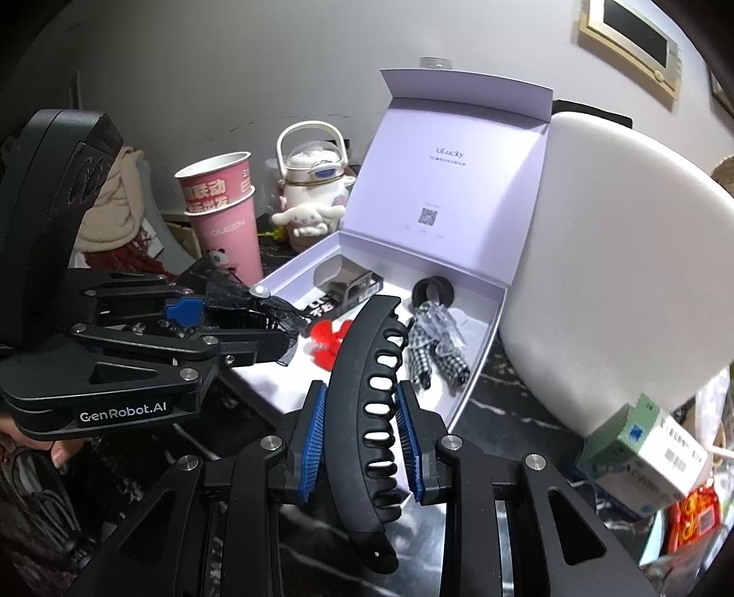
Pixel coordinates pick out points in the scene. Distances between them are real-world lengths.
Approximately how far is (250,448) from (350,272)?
239mm

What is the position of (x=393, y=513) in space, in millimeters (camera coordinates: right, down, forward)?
(12, 77, 89)

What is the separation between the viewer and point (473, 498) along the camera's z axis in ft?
0.18

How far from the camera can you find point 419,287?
302 millimetres

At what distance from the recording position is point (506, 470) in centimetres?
6.7

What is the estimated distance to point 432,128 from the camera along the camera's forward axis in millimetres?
299

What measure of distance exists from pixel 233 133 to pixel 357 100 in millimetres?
377

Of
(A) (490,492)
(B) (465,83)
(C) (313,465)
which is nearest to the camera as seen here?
(A) (490,492)

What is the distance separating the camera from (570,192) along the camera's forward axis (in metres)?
0.19

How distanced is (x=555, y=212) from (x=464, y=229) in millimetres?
103

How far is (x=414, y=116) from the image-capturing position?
1.021 feet

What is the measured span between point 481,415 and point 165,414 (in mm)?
238

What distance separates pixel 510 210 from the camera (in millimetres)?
260

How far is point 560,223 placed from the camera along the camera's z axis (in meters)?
0.20

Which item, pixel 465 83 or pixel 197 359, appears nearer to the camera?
pixel 197 359

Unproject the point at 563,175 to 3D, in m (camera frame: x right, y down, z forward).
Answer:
(0.194, -0.132, 0.197)

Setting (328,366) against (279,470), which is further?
(328,366)
